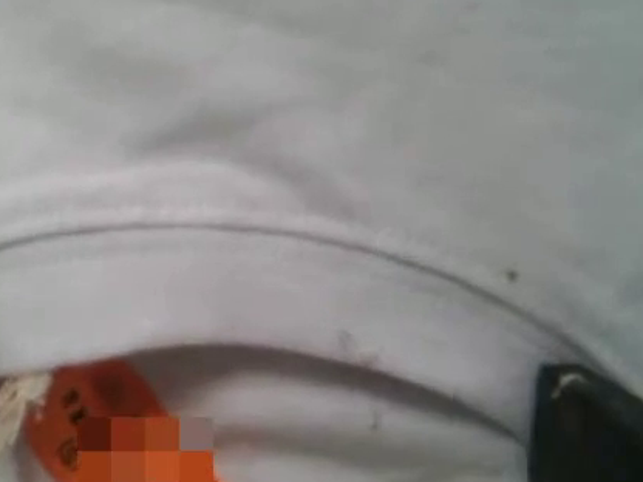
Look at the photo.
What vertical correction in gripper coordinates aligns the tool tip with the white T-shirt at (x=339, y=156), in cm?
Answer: Up: 4 cm
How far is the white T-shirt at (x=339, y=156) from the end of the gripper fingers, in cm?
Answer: 5 cm
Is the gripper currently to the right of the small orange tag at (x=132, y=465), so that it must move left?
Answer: Yes
